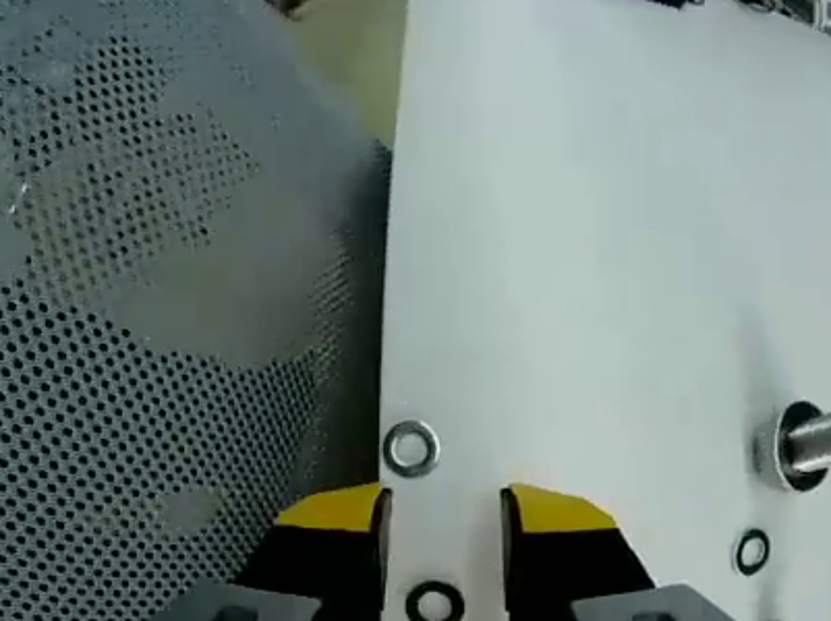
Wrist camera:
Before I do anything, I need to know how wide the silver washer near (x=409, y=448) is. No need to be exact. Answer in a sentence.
To fit around the silver washer near (x=409, y=448), the fingers should spread 2 centimeters.

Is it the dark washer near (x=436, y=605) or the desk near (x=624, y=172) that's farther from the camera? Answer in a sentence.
Of the pair the dark washer near (x=436, y=605) and the desk near (x=624, y=172), the one farther out is the desk.

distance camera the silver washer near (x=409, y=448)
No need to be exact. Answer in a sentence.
From the viewpoint of this photo, the silver washer near (x=409, y=448) is 14 centimeters away.

